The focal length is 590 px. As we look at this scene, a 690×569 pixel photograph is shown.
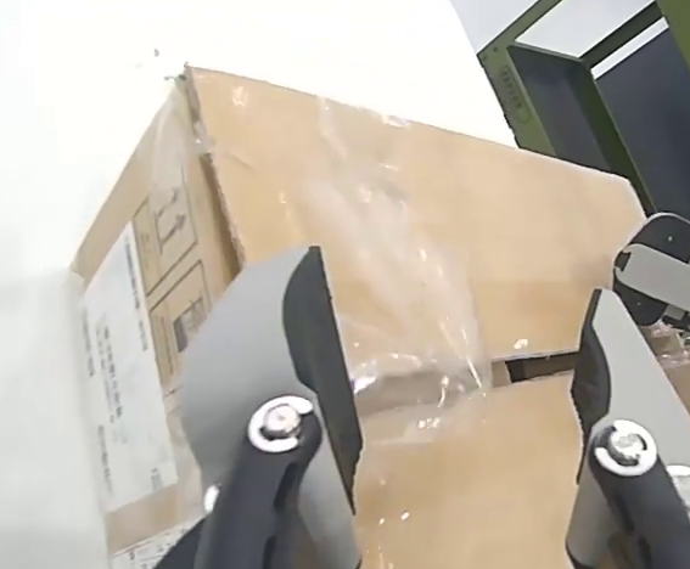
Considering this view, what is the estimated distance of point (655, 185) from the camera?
134.1 centimetres

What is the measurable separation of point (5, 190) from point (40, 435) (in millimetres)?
127

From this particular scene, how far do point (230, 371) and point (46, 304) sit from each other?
24.9cm

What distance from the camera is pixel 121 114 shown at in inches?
15.16

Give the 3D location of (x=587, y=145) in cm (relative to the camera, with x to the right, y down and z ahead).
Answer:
(52.3, -30.8, 120.8)

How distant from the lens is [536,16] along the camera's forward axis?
0.983 metres

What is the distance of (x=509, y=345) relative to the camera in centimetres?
25.2

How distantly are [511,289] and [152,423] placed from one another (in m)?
0.163

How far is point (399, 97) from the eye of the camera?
55.4 centimetres

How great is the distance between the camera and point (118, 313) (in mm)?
268

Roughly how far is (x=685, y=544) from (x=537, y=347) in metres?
0.199

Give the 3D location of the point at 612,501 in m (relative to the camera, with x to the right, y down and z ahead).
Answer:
(0.039, 0.033, 0.080)

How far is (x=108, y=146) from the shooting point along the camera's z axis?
0.372m

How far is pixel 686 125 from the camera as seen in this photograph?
1.284 meters

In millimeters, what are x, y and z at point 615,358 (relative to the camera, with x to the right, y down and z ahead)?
(52, 14, 105)

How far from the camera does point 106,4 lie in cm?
41.1
